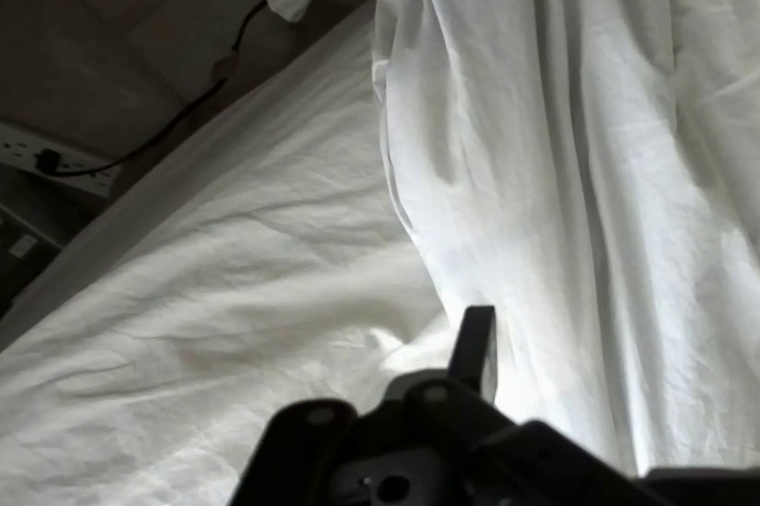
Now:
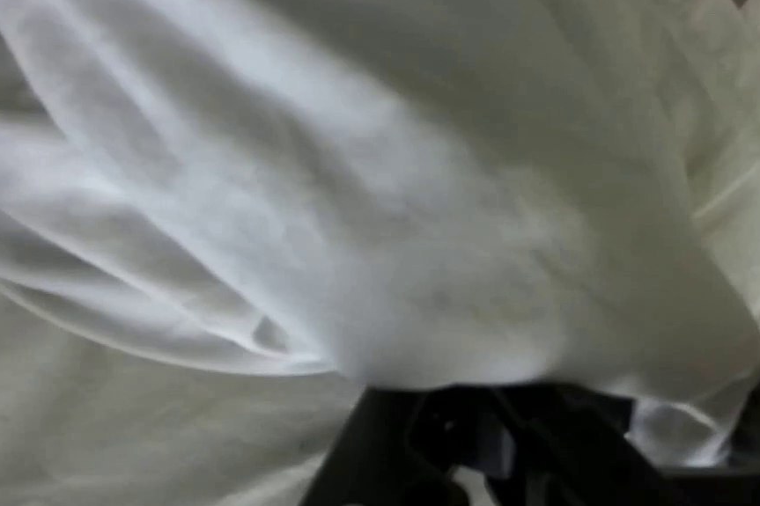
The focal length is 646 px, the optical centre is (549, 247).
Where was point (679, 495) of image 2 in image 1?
on the gripper
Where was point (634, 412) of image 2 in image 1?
on the gripper
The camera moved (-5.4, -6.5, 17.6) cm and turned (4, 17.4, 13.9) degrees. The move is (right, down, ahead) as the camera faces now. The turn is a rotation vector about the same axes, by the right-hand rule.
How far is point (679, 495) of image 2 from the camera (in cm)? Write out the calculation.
Same point in image 1: it moves with the camera, so can't triangulate
Depth ~ 8.1 cm
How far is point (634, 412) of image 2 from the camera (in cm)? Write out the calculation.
Same point in image 1: it moves with the camera, so can't triangulate
Depth ~ 10.7 cm
